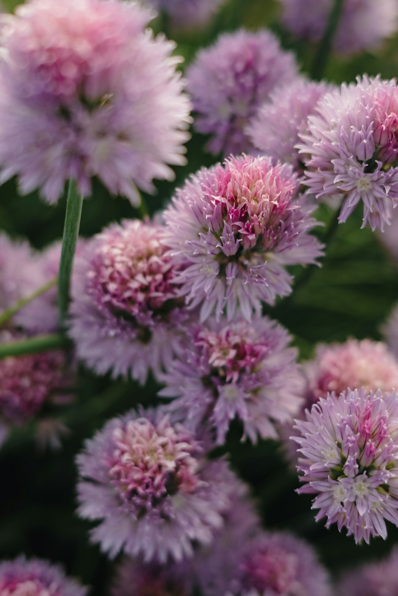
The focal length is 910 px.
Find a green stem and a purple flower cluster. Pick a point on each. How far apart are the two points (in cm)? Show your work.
Green stem: at (69, 247), depth ≈ 17.9 cm
Purple flower cluster: at (238, 235), depth ≈ 17.2 cm
Difference in the image plane ≈ 3.3 cm
Depth difference = 17.9 - 17.2 = 0.7 cm
Straight-line distance = sqrt(difference in the image plane^2 + depth difference^2) = sqrt(3.3^2 + 0.7^2) = 3.4 cm
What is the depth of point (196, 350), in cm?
18.3
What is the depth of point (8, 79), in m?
0.158
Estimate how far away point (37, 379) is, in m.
0.211
